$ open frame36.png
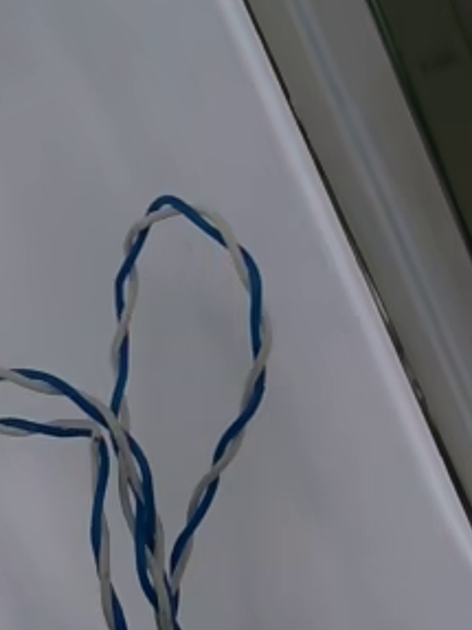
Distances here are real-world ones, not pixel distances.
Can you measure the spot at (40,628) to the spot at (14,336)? Roughly 57 millimeters.
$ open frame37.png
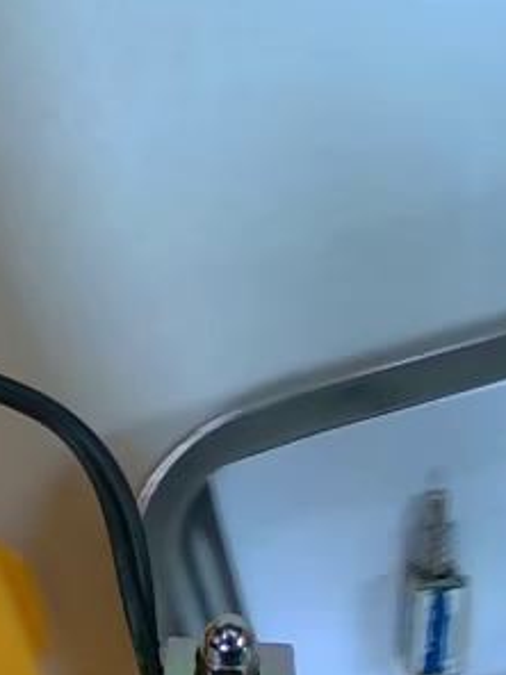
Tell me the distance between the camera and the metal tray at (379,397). Its depth is about 217 millimeters.
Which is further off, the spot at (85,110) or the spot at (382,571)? It's the spot at (382,571).
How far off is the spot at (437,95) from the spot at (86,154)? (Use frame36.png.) It comes to 54 millimeters.
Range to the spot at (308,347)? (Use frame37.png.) Roughly 239 millimeters from the viewpoint.
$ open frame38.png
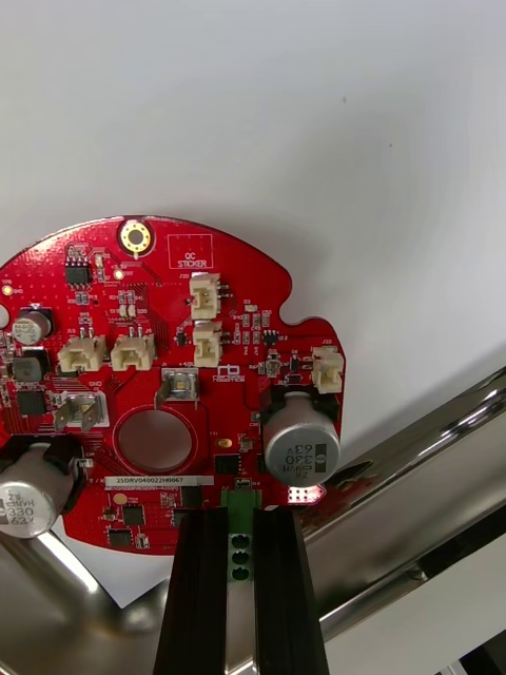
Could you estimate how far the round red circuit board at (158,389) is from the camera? It's roughly 98 millimeters from the lens.
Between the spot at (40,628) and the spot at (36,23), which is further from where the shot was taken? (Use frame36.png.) The spot at (40,628) is more distant.
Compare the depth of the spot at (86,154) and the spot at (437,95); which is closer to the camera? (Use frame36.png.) The spot at (437,95) is closer.
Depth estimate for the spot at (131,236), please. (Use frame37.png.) Looks like 224 millimeters.
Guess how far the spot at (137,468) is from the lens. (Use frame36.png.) Around 148 millimeters.
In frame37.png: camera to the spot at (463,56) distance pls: The spot at (463,56) sits about 232 millimeters away.
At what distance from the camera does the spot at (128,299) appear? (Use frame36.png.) About 139 millimeters from the camera.
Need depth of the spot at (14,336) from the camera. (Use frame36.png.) The camera is 140 millimeters from the spot at (14,336).
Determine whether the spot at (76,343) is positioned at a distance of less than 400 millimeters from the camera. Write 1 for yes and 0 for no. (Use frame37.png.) 1
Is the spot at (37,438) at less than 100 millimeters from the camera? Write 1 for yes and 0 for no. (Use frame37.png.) 0
